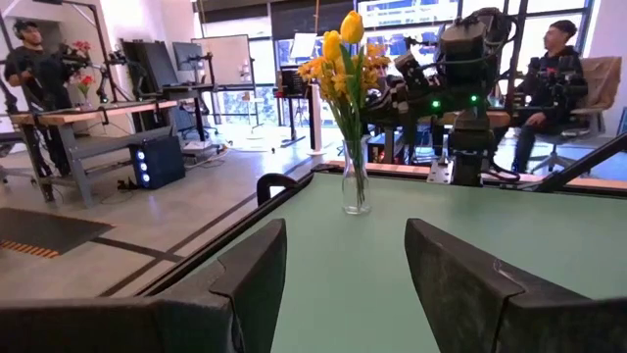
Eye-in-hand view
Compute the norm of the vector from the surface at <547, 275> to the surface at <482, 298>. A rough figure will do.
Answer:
About 0.5m.
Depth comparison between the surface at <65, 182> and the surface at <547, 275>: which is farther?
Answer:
The surface at <65, 182>.
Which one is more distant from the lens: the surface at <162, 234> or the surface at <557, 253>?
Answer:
The surface at <162, 234>.
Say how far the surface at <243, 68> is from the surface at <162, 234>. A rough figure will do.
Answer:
About 2.8m.
